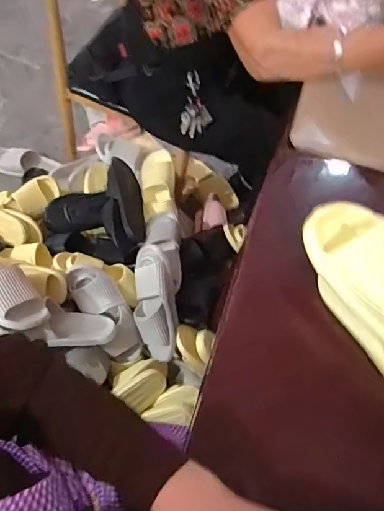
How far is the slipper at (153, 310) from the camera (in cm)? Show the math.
Opposite edges: (156, 245), (156, 360)
Actual span across the line of sight ≈ 29.2 cm
Span in the image = 360 - 245 = 115 px
Focal length ≈ 400 px
Depth = focal length × actual span / span in the image = 400 × 29.2 / 115 = 101.6 cm
